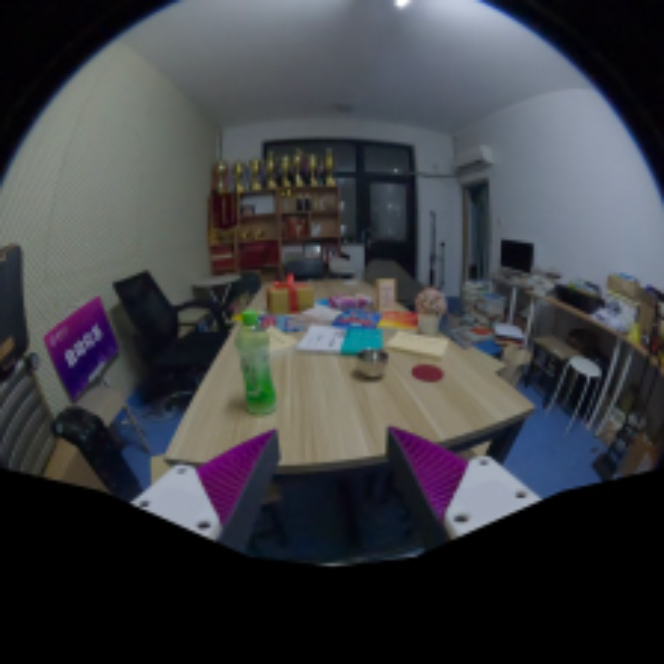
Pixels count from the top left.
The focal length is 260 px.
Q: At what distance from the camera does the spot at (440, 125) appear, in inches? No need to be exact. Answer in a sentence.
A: Relative to the camera, the spot at (440, 125) sits at a depth of 109 inches.
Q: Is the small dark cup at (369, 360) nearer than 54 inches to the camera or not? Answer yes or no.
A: Yes.
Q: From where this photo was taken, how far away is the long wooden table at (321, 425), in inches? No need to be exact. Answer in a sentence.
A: From the lens, the long wooden table at (321, 425) is about 19 inches away.
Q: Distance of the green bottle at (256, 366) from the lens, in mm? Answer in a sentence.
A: The range from the camera to the green bottle at (256, 366) is 462 millimetres.
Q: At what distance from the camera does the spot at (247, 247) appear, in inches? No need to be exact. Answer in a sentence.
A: In camera coordinates, the spot at (247, 247) has a depth of 123 inches.
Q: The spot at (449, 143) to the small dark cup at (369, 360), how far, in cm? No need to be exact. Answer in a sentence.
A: The 3D distance between the spot at (449, 143) and the small dark cup at (369, 360) comes to 439 centimetres.
